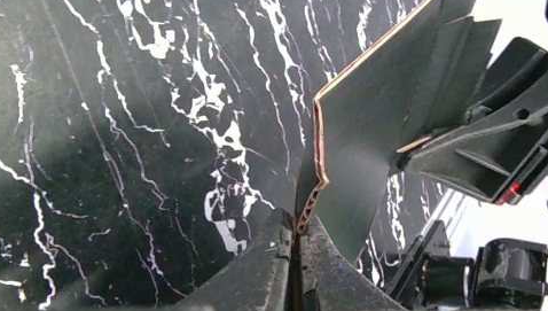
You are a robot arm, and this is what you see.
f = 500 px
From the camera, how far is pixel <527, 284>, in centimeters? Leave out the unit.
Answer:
51.0
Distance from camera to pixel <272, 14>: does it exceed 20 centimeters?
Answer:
yes
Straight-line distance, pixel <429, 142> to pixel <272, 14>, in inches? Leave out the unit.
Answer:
7.2
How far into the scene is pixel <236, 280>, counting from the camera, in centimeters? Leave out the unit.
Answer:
9.0
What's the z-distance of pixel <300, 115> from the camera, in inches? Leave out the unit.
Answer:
17.0
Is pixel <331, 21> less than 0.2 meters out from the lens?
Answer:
no
